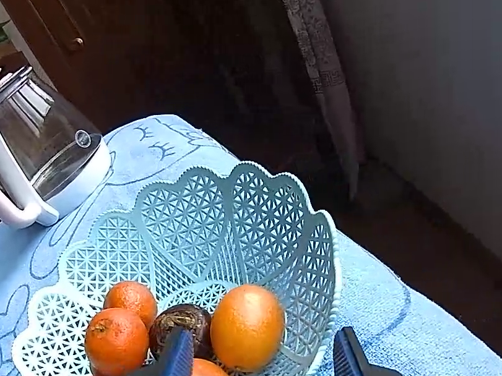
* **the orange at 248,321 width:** 3.5 centimetres.
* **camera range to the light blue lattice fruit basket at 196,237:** 26.5 centimetres.
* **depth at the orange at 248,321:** 17.8 centimetres.
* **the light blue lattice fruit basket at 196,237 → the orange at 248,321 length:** 10.4 centimetres.
